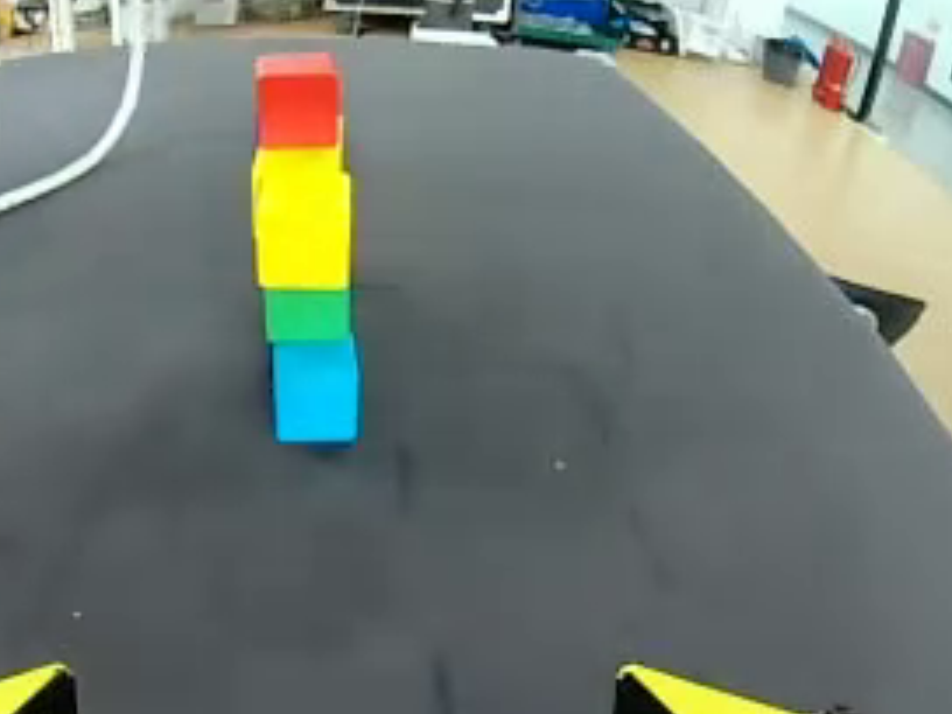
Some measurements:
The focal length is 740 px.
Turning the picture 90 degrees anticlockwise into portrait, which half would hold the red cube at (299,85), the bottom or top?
bottom

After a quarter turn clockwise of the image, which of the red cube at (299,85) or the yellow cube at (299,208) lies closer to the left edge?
the yellow cube

